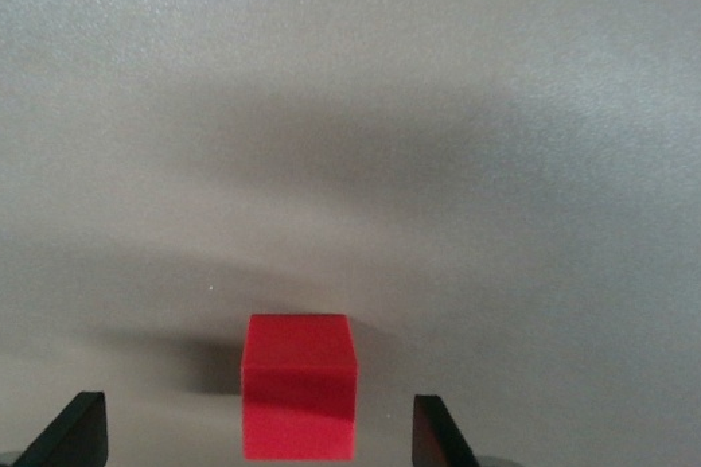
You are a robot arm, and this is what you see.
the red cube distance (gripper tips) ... 0.027 m
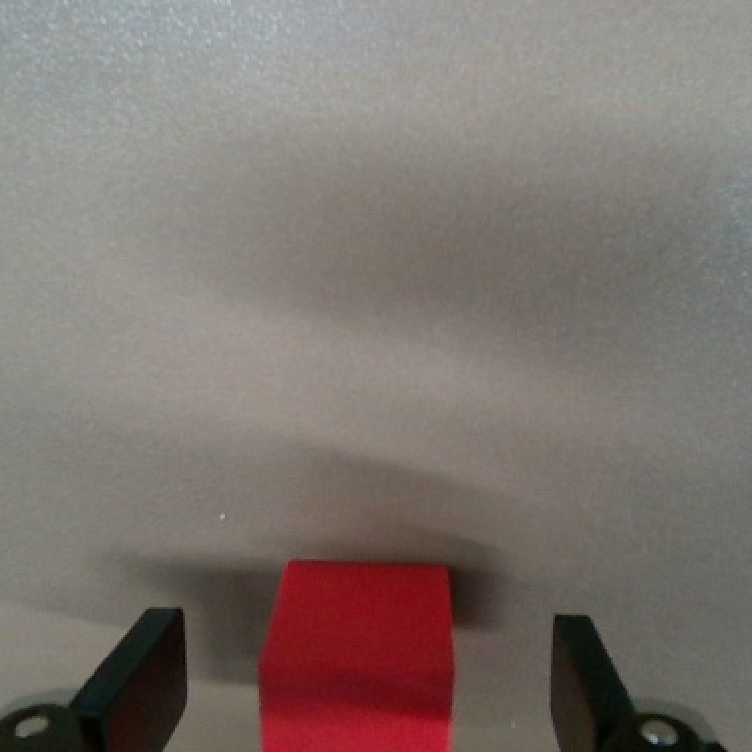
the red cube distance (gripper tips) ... 0.035 m
